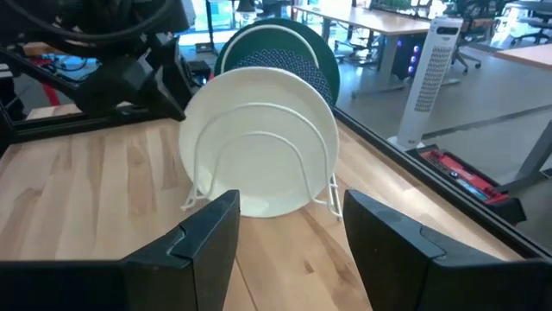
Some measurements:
1. Which has the lower depth value, the spot at pixel (30, 167) or the spot at pixel (60, 199)?
the spot at pixel (60, 199)
2. Give me the depth of the spot at pixel (197, 217).
approximately 8 centimeters
3. Could you estimate how much farther the spot at pixel (456, 166) is from the camera than the spot at pixel (24, 276)?
approximately 125 centimeters
4. Can you tell how far the spot at pixel (299, 193) is from the camera?
approximately 43 centimeters
5. The spot at pixel (248, 155) — depth?
approximately 40 centimeters
